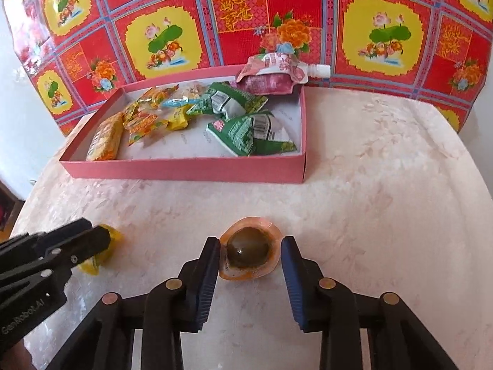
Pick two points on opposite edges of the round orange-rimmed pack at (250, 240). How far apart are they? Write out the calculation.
Actual size ≈ 4.0 cm
Opposite edges: (250, 279), (251, 216)
Size in pixels = √((251 - 250)² + (279 - 216)²) = 63 px
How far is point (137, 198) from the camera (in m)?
0.179
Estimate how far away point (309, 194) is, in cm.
16.3
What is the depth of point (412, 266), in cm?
11.4
